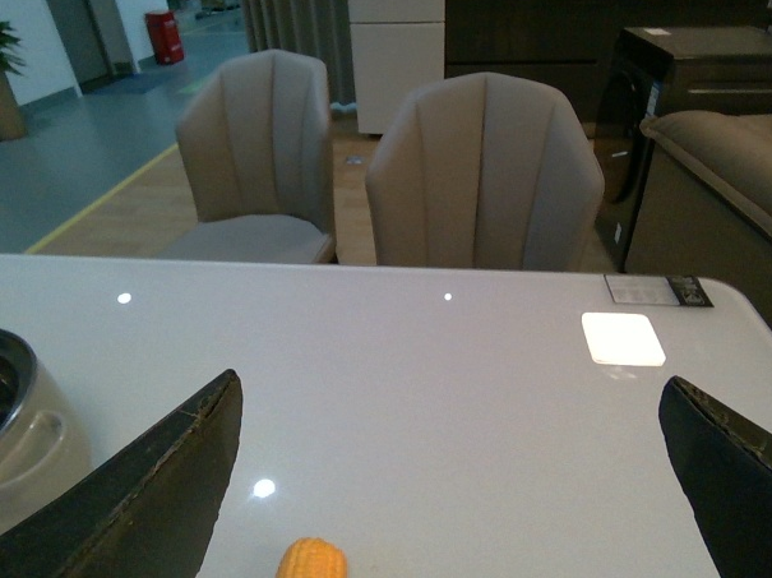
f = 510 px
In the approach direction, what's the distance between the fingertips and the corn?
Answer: Approx. 5.3 in
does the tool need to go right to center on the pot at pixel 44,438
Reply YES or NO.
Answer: NO
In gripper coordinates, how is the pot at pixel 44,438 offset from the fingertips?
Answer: Left: 11.4 in, down: 9.1 in, forward: 7.7 in
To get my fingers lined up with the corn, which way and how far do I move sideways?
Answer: Left: 3.1 in
